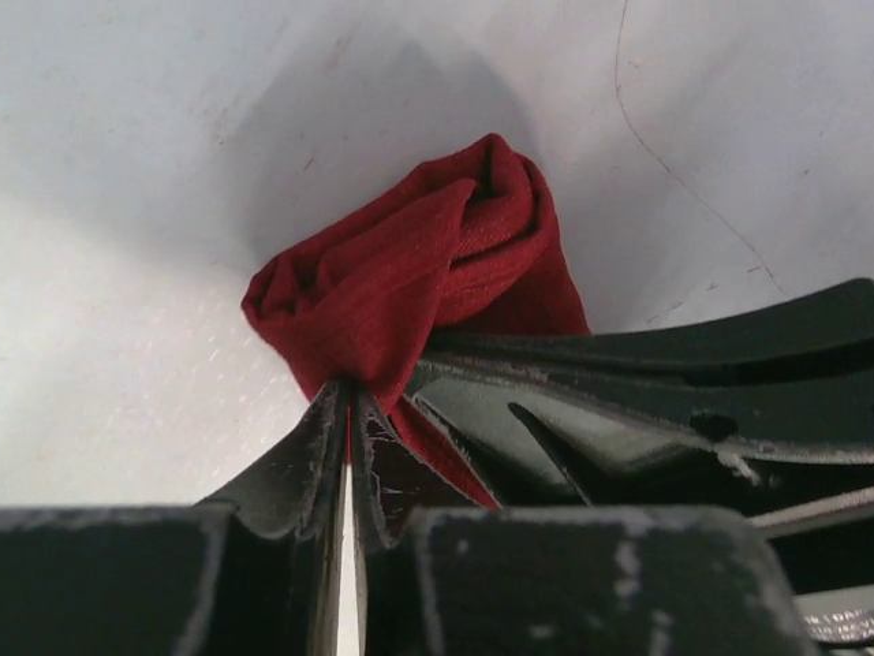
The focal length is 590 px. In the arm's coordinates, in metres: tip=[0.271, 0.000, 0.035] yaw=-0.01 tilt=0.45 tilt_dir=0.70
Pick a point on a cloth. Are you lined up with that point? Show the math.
Cloth: at (443, 258)
Where the gripper would land: (314, 344)
Offset right in the picture ≈ 0.023 m
Offset up in the picture ≈ 0.038 m
Picture right, in the arm's axes = (cos(yaw), sin(yaw)) = (cos(-0.01), sin(-0.01)) = (1.000, -0.010)
Picture up, in the arm's axes = (-sin(yaw), cos(yaw)) = (0.010, 1.000)
Move = offset right × picture right + offset up × picture up = 0.023 × (1.000, -0.010) + 0.038 × (0.010, 1.000) = (0.023, 0.038) m
Goal = tip + move = (0.271, 0.000) + (0.023, 0.038) = (0.294, 0.038) m
Distance to move = √(0.023² + 0.038²) = 0.044 m
Lined up (within 0.02 m)? 0.044 ≥ 0.02, so no
